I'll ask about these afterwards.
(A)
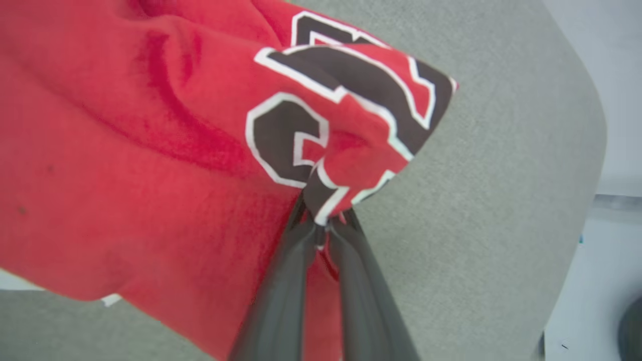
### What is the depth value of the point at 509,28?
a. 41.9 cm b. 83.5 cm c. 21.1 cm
c.

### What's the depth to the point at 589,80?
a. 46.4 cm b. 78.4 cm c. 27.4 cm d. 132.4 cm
c.

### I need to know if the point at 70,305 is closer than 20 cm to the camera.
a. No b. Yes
b.

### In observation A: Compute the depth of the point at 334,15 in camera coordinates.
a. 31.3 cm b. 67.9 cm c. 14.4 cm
c.

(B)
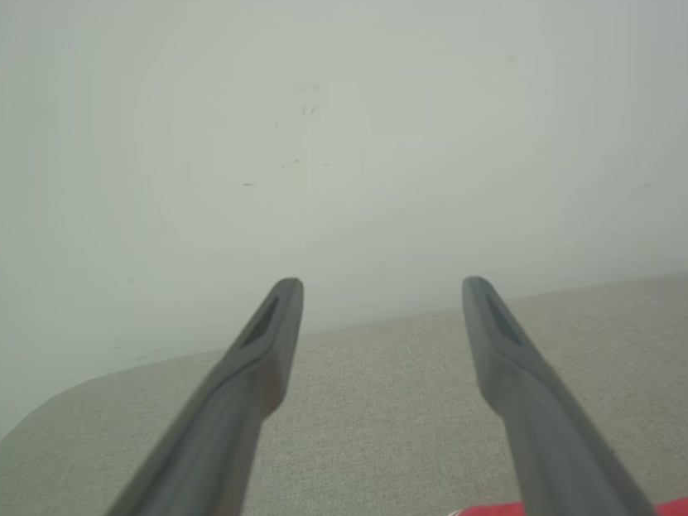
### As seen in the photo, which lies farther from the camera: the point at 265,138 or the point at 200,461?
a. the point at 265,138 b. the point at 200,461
a.

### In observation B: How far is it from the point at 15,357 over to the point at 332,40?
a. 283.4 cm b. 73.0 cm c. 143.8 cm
b.

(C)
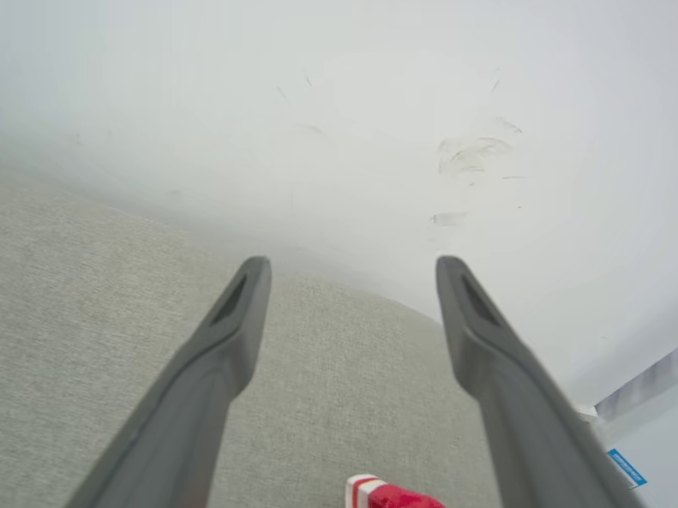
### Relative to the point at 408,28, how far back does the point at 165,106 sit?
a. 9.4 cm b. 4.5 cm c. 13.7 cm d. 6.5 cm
d.

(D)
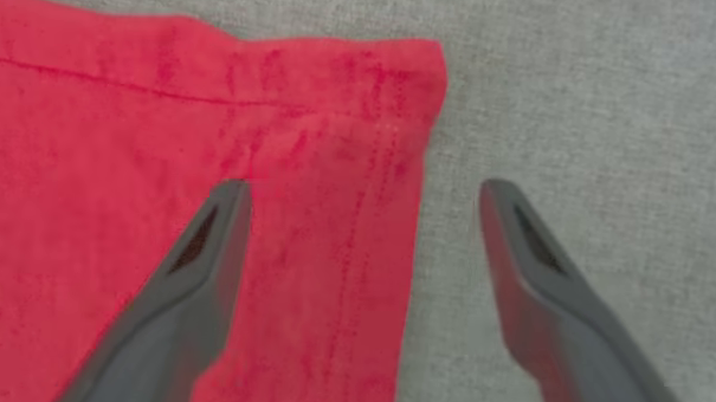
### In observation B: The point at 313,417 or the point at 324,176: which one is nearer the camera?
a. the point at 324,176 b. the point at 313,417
b.

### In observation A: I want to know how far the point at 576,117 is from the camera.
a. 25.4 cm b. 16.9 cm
a.

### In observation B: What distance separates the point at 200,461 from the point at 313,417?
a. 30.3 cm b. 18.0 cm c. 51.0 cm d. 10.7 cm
a.

